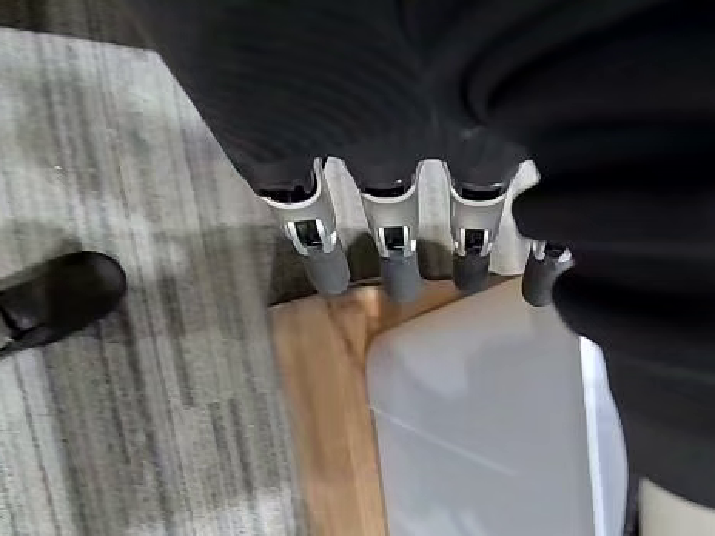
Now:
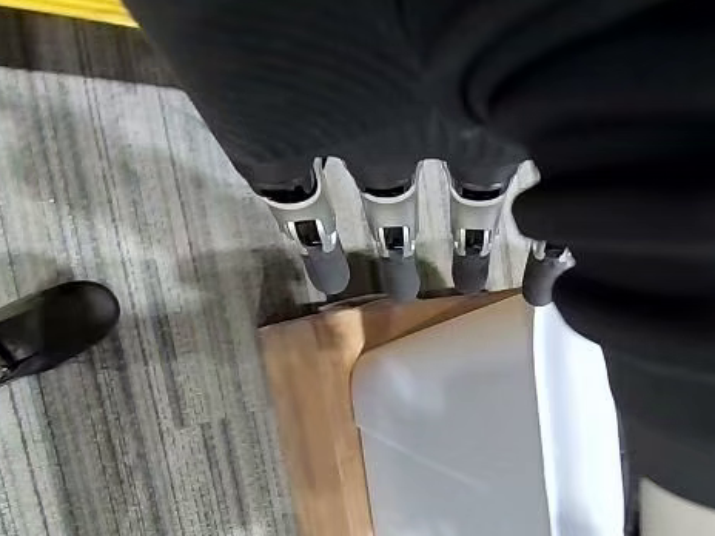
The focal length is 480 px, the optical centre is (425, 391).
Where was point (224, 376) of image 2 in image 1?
[233, 355]
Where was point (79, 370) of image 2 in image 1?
[85, 344]
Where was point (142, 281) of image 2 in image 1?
[150, 254]
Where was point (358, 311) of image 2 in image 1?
[372, 291]
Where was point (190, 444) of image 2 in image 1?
[198, 424]
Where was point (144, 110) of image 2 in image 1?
[154, 77]
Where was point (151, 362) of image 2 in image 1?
[160, 338]
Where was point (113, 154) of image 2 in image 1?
[122, 122]
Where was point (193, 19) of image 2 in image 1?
on the gripper
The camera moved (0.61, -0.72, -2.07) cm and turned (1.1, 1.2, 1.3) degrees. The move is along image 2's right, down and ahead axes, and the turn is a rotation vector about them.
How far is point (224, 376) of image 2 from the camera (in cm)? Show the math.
Match in image 1: (233, 355)
Lens distortion: small
With the camera's turn undone = (233, 355) rotated by (-1.1, -1.2, -1.3) degrees = (221, 368)
Parallax in y = 368 − 376 = -8 px, too small to triangulate
Estimated depth ≈ 56.2 cm
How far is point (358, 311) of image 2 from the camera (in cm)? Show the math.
Match in image 1: (372, 291)
Lens distortion: small
With the camera's turn undone = (372, 291) rotated by (-1.1, -1.2, -1.3) degrees = (360, 302)
Parallax in y = 302 − 311 = -9 px, too small to triangulate
Estimated depth ≈ 45.6 cm
